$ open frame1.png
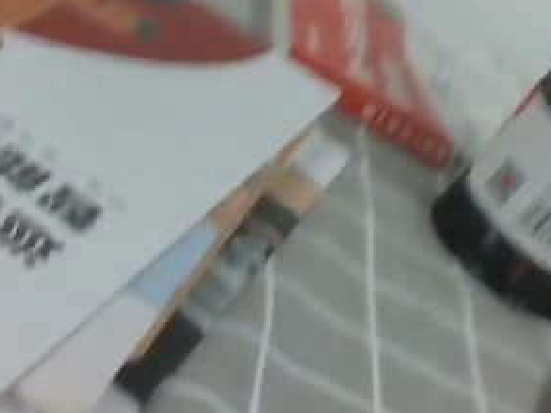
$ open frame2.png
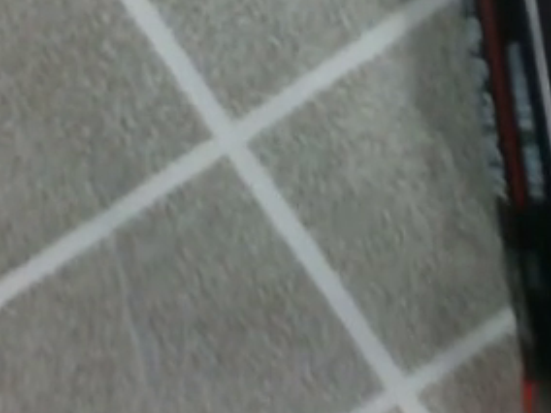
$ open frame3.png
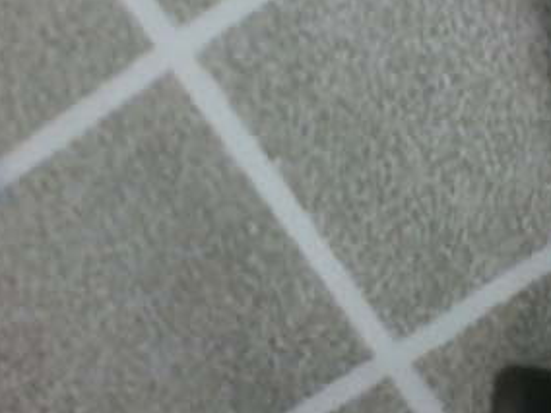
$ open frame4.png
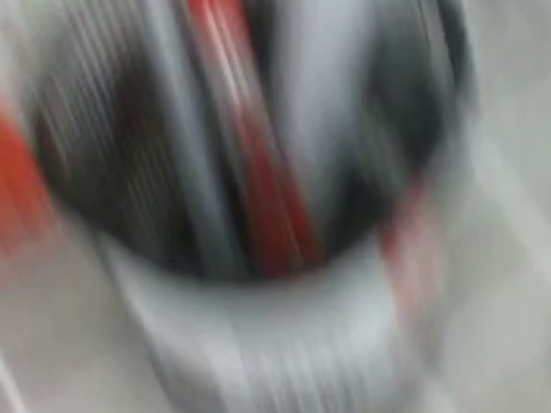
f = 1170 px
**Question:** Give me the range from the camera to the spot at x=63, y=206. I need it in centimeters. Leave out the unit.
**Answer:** 24.8

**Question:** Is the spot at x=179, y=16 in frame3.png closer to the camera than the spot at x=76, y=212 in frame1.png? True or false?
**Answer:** True.

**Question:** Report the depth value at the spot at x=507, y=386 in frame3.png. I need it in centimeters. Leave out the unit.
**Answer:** 11.1

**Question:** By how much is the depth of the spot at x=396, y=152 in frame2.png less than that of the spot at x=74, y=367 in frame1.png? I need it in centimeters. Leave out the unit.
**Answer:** 15.8

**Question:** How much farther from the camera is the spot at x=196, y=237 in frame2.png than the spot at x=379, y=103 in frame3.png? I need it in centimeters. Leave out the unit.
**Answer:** 2.5

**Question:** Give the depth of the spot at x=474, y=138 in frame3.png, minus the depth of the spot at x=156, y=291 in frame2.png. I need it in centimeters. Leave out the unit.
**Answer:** -2.5

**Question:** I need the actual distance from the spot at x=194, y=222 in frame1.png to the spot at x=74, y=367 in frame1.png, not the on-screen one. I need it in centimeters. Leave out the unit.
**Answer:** 9.5

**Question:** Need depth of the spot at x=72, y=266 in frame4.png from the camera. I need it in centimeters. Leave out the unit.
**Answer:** 36.1

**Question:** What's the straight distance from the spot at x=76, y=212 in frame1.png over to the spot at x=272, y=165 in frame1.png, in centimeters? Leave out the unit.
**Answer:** 11.8

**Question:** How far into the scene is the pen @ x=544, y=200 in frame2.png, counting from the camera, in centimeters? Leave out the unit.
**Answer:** 13.6

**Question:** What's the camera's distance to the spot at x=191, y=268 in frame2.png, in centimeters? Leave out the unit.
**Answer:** 14.7

